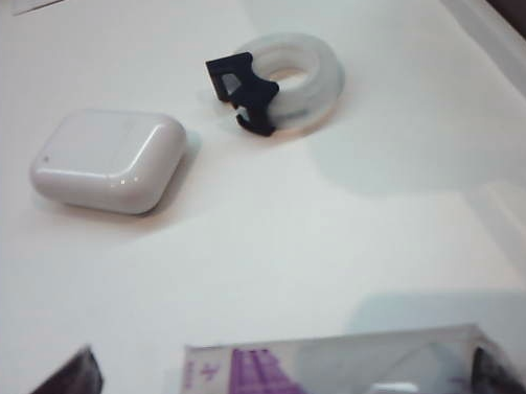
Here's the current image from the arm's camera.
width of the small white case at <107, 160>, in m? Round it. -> 0.05m or so.
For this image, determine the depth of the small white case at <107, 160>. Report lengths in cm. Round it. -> Somewhere near 18cm.
